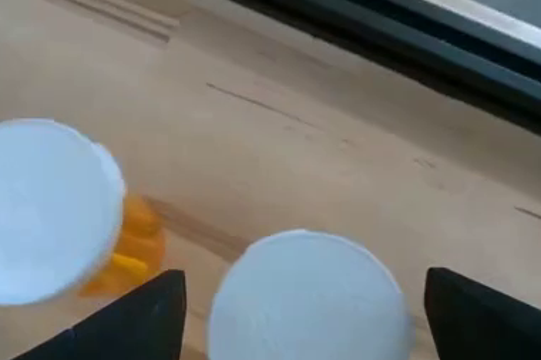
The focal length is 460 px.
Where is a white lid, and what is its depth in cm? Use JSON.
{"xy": [23, 221], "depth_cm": 10.4}
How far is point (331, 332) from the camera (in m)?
0.098
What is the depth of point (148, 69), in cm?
18.1
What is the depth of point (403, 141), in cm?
17.5
